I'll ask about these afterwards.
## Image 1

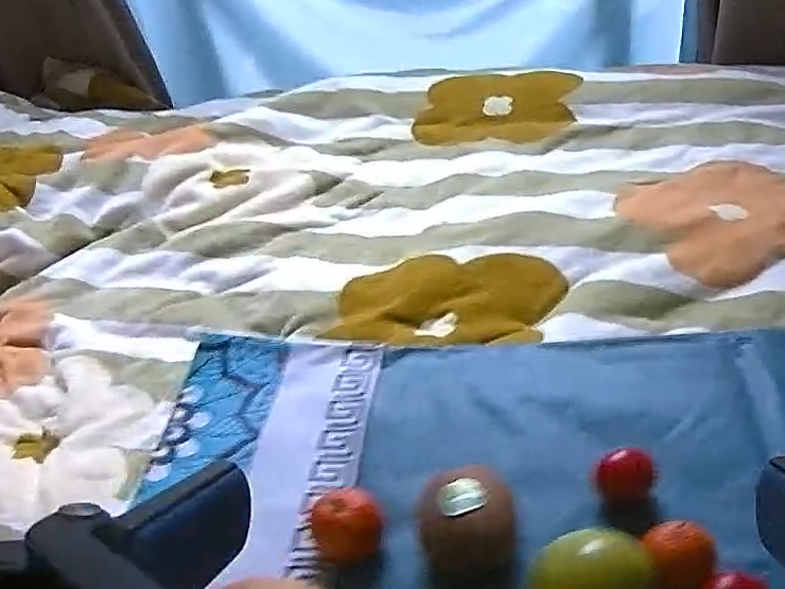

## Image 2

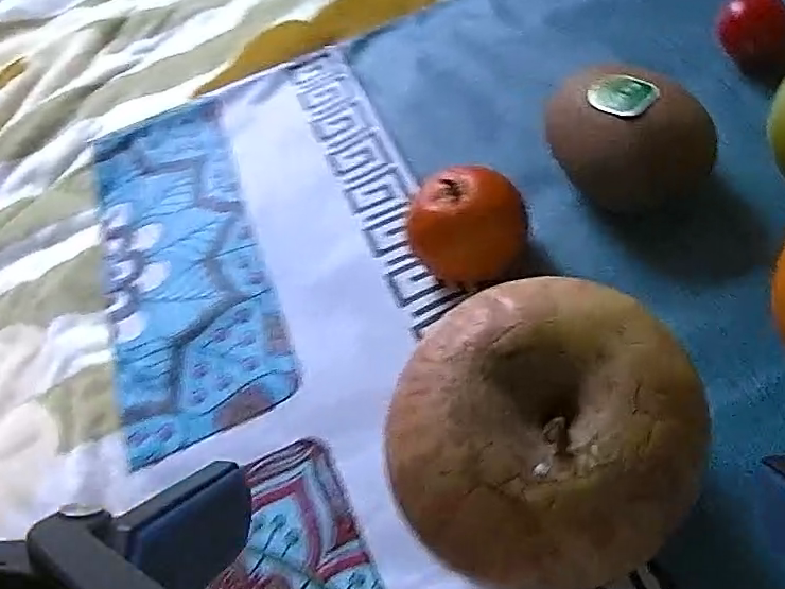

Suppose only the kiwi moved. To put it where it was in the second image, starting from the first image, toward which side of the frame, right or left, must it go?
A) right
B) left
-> A)
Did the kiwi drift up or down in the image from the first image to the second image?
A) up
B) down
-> A)
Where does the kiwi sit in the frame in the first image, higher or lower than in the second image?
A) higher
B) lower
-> B)
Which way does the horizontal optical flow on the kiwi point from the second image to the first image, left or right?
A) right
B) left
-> B)
